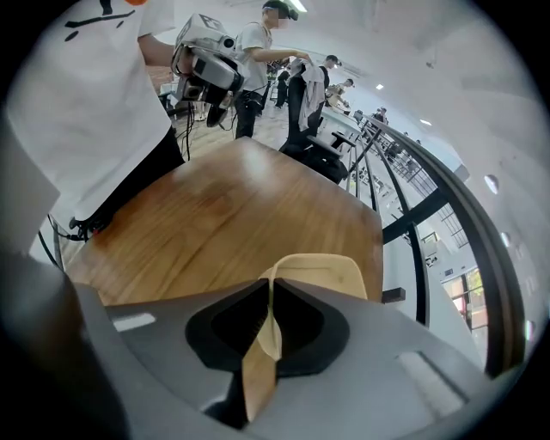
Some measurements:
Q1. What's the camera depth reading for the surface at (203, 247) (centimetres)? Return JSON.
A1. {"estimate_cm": 20.9}

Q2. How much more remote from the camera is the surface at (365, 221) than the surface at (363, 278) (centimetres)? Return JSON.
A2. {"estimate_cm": 11.2}

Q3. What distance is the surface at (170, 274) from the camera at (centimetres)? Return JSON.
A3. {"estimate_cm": 16.9}

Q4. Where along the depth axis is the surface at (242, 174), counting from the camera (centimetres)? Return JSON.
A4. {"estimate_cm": 33.5}

